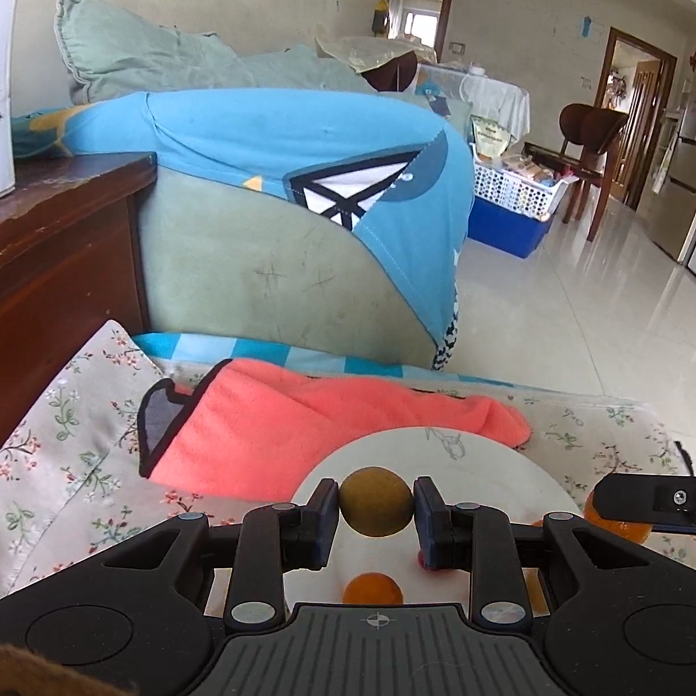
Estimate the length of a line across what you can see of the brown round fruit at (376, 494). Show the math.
Actual span ≈ 2.4 cm
Endpoints: (376, 467), (376, 537)
Apparent span = 537 - 467 = 70 px
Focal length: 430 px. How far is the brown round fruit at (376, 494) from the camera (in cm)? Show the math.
Depth = focal length · actual span / apparent span = 430 · 2.4 / 70 = 14.7 cm
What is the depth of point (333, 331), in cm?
41.2
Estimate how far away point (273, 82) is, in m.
0.86
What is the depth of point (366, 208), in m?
0.33
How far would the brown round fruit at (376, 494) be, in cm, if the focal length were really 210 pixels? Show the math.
Depth = focal length · actual span / apparent span = 210 · 2.4 / 70 = 7.2 cm
